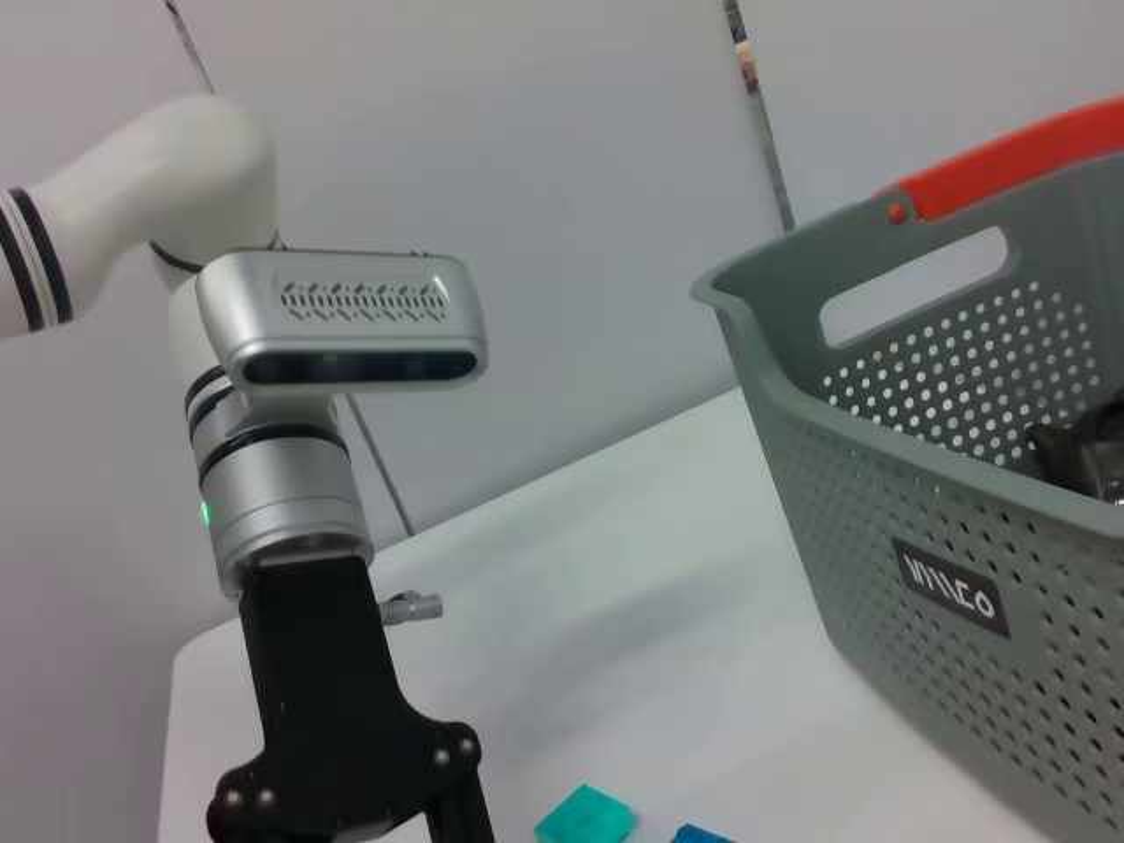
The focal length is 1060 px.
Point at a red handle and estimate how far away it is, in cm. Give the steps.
Location: (1091, 130)
Endpoints: (1003, 137), (1020, 183)
Span in pixels = √((1020 − 1003)² + (183 − 137)²) = 49 px
Actual span ≈ 2.4 cm
Distance from the camera = focal length × actual span ÷ span in pixels = 1060 × 2.4 ÷ 49 = 51.9 cm
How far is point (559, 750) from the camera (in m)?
0.526
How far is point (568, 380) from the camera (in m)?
0.899
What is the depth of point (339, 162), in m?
0.806
